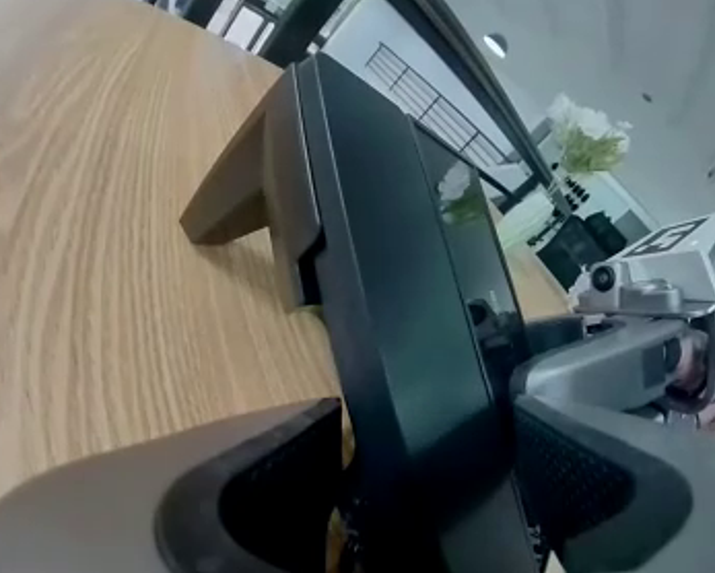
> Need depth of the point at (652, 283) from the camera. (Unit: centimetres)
13.3
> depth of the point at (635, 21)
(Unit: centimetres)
201.1
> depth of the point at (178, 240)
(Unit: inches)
5.4
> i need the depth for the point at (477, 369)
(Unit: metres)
0.109
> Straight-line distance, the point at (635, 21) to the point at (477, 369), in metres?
4.983
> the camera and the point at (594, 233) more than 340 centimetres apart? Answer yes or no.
No.
